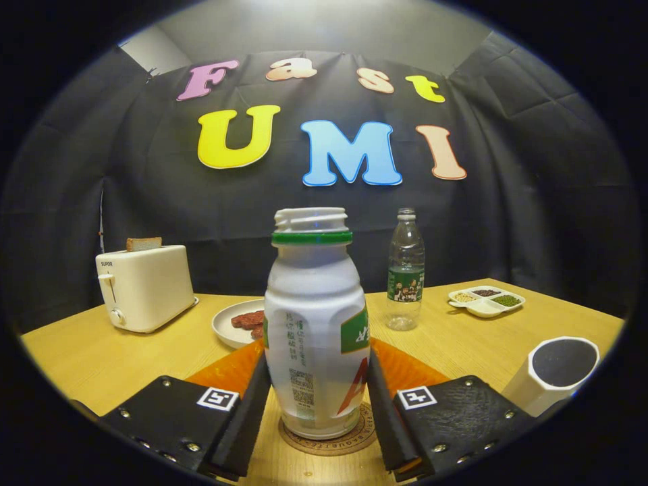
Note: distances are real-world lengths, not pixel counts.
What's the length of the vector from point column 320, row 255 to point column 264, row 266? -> 0.576 metres
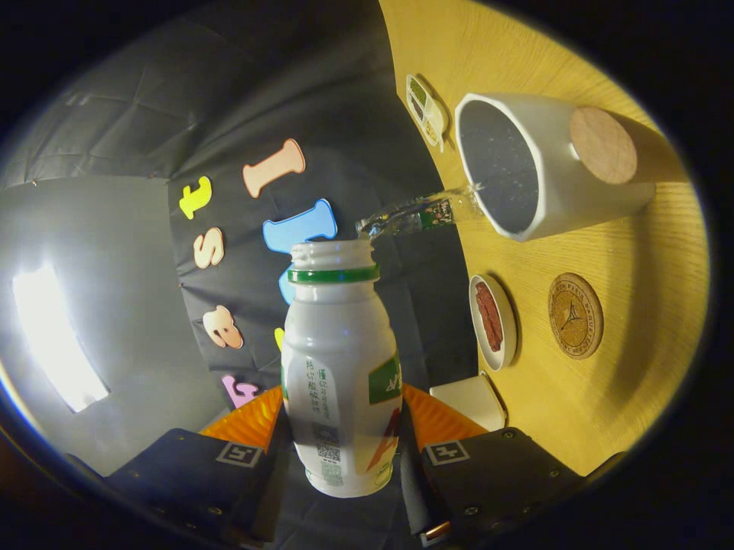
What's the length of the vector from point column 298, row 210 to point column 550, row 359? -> 0.788 metres
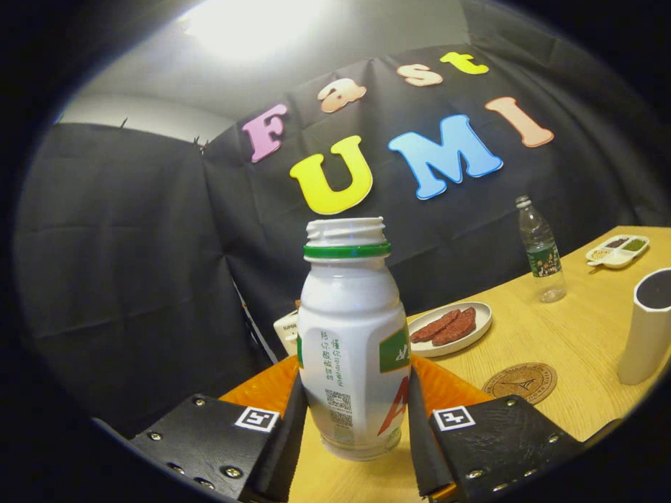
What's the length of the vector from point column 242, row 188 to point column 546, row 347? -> 1.128 metres
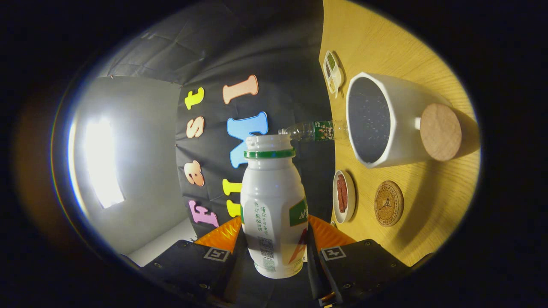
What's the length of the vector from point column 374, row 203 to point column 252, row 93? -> 0.822 metres
